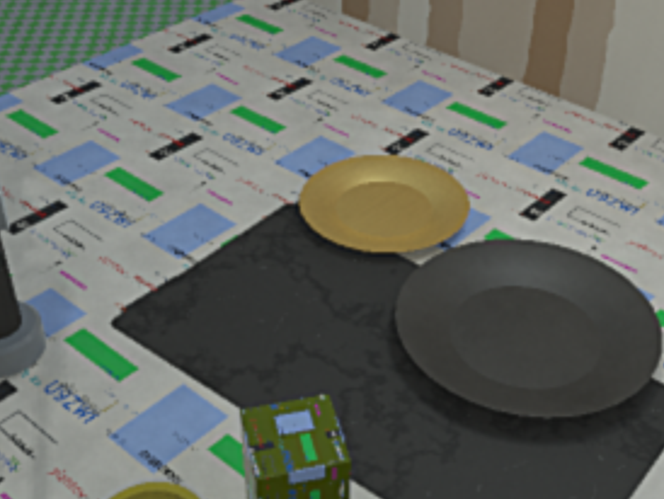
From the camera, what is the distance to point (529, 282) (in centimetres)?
100.8

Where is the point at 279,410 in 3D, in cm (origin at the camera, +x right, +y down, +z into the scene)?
(-3.8, 12.0, 72.3)

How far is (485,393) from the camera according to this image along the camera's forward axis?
86.9 centimetres

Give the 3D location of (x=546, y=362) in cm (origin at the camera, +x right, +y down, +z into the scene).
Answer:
(20.4, 10.8, 91.7)

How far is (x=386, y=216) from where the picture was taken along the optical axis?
1.102 m

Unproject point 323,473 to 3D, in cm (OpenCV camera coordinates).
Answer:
(-0.6, 15.9, 68.6)

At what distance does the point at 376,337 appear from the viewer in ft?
3.114

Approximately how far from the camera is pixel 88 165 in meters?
1.192

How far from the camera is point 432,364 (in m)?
0.893

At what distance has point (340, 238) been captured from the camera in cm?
105.4

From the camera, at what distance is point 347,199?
1.129 m

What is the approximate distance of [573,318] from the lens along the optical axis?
3.169ft
